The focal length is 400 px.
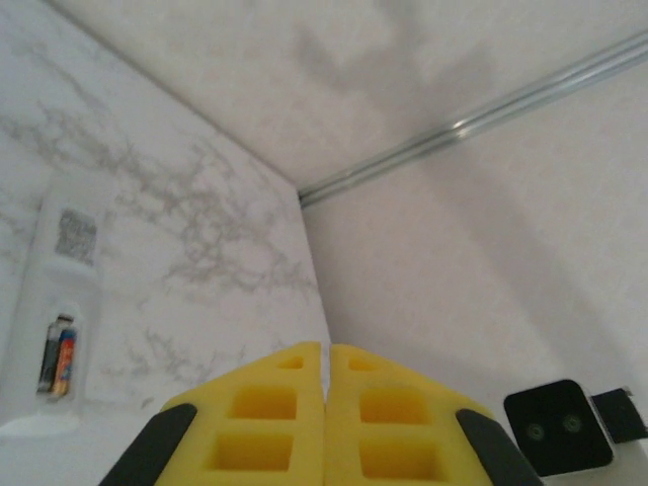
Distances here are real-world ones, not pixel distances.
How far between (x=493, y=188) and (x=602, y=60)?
279mm

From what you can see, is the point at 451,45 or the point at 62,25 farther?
the point at 451,45

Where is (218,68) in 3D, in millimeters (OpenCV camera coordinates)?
(-142, -234, 535)

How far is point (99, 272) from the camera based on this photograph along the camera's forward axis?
0.34 m

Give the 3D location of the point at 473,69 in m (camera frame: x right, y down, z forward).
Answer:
(0.249, -0.284, 0.649)

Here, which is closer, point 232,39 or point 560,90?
point 232,39

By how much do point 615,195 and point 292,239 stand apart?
1.804 ft

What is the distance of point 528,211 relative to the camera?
0.70m

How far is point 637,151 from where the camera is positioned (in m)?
0.65

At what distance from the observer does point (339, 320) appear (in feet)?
2.62

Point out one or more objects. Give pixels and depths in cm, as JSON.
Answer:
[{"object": "white remote", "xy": [63, 303], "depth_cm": 28.3}]

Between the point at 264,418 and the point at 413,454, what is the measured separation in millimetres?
29

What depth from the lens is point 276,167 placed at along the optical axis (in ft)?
2.57

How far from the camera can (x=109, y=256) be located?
0.36 metres

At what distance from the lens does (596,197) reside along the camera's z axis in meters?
0.66

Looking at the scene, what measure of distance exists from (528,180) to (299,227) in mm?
432

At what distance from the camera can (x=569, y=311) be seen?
63.4 cm

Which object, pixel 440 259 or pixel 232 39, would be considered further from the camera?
pixel 440 259
